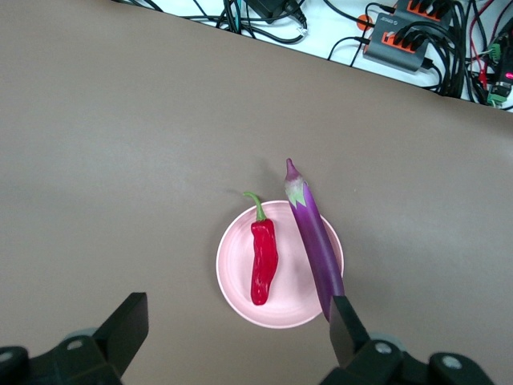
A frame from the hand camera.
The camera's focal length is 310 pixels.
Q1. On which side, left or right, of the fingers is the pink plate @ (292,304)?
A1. right

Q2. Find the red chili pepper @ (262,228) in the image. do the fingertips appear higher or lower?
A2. lower

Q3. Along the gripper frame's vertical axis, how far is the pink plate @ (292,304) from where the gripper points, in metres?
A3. 0.139 m down

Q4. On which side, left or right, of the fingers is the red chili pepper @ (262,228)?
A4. right

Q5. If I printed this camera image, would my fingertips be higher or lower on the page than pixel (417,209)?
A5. lower

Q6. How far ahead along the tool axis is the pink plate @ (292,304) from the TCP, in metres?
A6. 0.320 m

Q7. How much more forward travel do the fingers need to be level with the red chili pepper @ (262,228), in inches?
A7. 12.2 in

